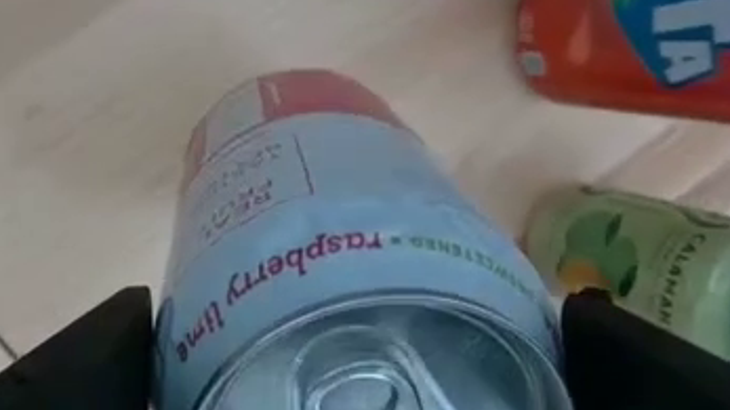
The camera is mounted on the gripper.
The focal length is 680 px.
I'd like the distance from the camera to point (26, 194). 217 mm
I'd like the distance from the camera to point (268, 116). 131 mm
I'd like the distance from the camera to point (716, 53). 216 mm
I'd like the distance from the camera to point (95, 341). 76 mm
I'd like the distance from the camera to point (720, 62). 216 mm
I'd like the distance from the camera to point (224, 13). 236 mm
